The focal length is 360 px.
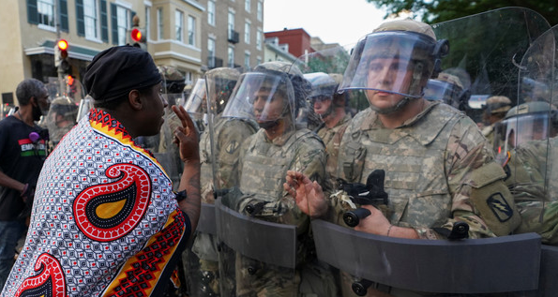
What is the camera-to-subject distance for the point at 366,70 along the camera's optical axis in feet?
5.05

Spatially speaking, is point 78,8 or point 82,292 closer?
point 82,292

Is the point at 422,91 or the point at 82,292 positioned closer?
the point at 82,292

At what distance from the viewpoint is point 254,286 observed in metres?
1.85

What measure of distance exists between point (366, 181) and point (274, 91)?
82 cm

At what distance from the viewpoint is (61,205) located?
1.22 meters

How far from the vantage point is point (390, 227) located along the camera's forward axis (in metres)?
1.37

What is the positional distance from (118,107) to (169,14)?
22989mm

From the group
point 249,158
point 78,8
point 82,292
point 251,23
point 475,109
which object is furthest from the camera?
point 251,23

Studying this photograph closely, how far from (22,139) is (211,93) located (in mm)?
2319

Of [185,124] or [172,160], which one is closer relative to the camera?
[185,124]

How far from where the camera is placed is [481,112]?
10.5 ft

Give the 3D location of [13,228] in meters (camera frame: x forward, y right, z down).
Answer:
(3.41, -2.53, 0.76)

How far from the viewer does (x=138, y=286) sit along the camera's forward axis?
4.26 ft

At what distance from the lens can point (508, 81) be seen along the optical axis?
6.59ft

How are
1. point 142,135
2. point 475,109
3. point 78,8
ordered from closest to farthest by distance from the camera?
point 142,135 < point 475,109 < point 78,8

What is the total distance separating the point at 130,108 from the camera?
1.42 meters

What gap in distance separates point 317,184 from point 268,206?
1.14 feet

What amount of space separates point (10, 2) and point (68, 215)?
17314 millimetres

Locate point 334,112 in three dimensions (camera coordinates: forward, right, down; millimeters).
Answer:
(2231, 344, -222)

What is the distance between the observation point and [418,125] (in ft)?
5.13

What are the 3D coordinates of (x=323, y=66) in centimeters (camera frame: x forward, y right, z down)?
(212, 26, -48)

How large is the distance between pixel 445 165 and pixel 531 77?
73 centimetres
